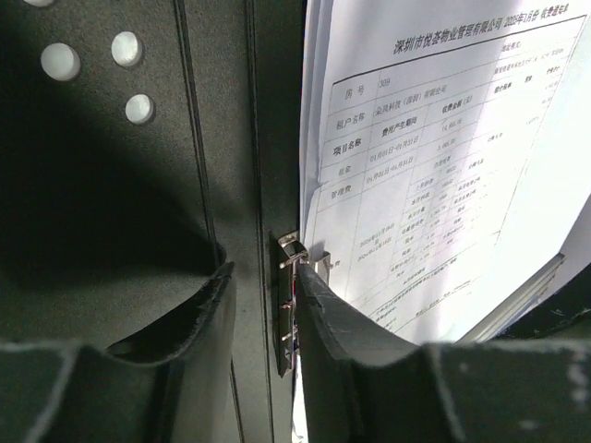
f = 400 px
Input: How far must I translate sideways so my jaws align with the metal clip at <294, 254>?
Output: Right by 1.2 cm
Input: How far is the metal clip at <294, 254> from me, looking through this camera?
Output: 16.5 cm
